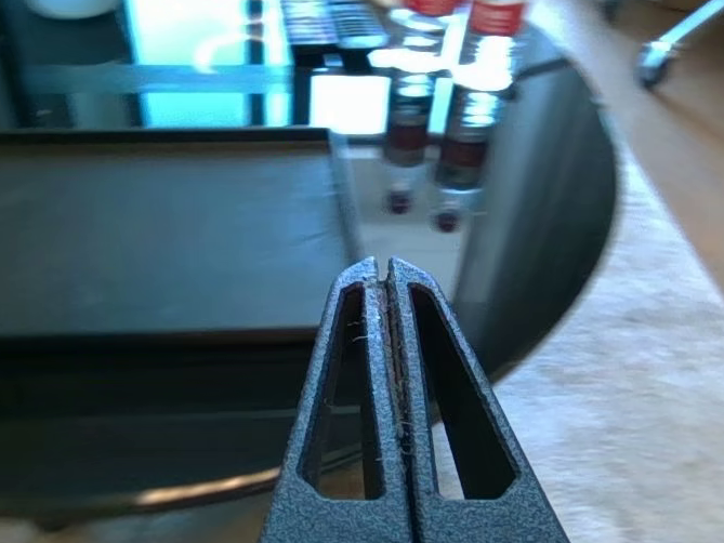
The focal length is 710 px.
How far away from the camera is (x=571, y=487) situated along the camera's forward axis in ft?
3.07

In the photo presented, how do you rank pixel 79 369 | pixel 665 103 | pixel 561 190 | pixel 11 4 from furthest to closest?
pixel 665 103 > pixel 11 4 > pixel 561 190 > pixel 79 369

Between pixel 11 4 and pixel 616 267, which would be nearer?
pixel 11 4

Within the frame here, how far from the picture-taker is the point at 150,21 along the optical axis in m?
0.76

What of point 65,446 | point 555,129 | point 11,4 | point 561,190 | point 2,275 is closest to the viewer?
point 65,446

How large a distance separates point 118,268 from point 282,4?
45.6cm

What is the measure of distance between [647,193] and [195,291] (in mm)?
1198

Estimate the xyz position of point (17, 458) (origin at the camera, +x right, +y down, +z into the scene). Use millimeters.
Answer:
(-181, 98, 359)

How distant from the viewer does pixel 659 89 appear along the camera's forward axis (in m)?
1.78

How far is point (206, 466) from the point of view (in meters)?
0.37

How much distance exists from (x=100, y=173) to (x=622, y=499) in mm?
764

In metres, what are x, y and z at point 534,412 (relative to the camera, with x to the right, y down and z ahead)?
(0.243, 0.204, 1.019)

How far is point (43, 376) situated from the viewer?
1.334ft

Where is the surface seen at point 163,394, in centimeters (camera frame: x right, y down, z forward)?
(-11.5, 7.2, 40.4)

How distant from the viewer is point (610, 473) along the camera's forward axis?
959 millimetres

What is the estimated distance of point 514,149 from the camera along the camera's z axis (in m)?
0.65

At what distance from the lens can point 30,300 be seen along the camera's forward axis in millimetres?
442

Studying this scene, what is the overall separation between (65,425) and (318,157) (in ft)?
0.98

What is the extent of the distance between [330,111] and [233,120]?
0.09 meters

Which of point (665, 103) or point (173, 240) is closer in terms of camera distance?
point (173, 240)

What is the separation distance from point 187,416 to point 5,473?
9.7cm

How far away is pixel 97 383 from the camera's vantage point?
406mm

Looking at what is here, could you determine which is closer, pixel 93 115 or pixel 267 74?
pixel 93 115
